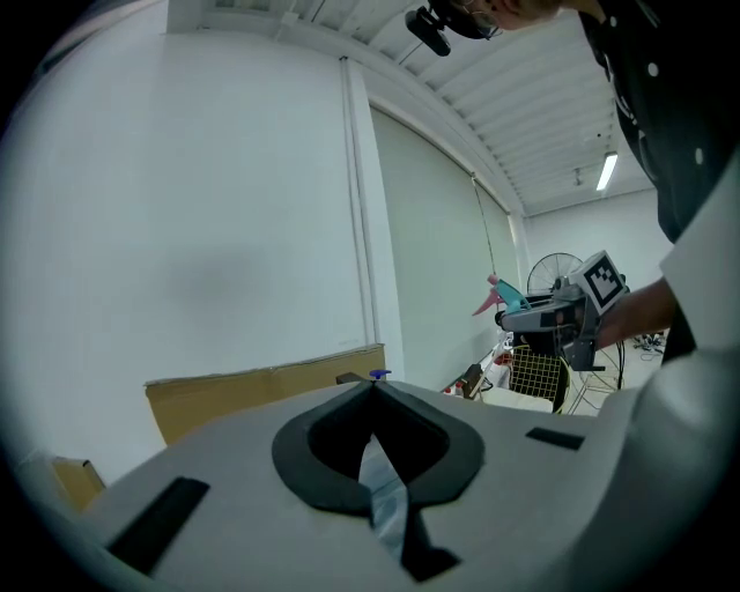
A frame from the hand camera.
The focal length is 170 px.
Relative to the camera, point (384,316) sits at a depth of 54.6cm.
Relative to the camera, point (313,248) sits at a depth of 46.1cm.
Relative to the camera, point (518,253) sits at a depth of 277.3cm.
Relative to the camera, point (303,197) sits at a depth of 45.2cm.
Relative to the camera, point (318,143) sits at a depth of 48.8cm.
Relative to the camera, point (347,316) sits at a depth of 49.6cm.
